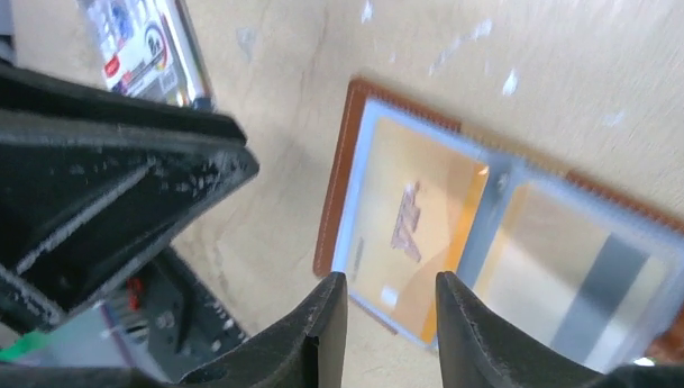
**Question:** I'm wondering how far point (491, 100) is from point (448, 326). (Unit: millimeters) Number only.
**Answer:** 99

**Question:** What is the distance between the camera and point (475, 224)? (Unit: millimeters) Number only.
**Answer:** 176

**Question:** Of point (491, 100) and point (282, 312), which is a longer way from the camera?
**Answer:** point (282, 312)

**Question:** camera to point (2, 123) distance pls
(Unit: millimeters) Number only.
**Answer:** 145

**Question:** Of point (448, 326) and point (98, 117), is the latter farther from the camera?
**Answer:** yes

